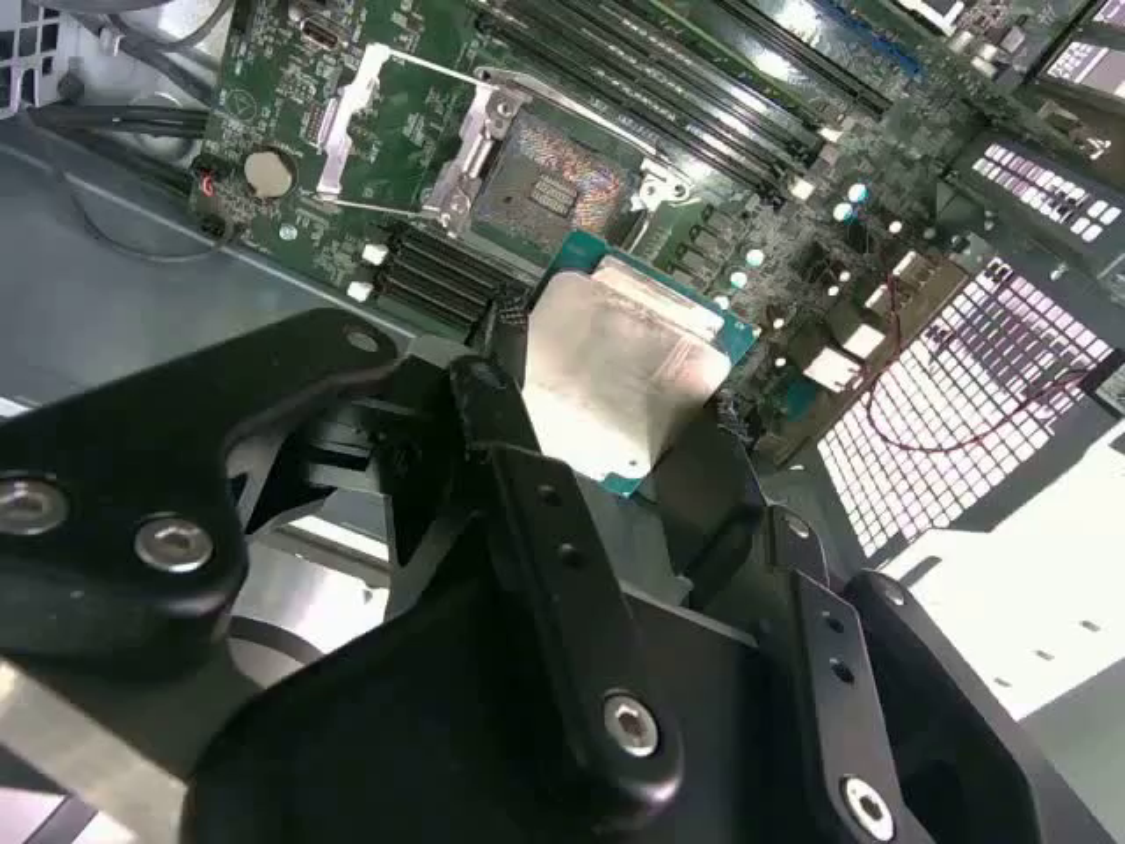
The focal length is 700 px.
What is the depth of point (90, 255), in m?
0.271
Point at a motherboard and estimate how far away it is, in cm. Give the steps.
Pixel: (412, 150)
Edge pixels: (199, 214), (936, 214)
Size in pixels = 936 - 199 = 737 px
Actual size ~ 32.9 cm
Depth = focal length * actual size / size in pixels = 700 * 32.9 / 737 = 31.2 cm
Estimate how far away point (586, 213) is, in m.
0.307
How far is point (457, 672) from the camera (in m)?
0.068
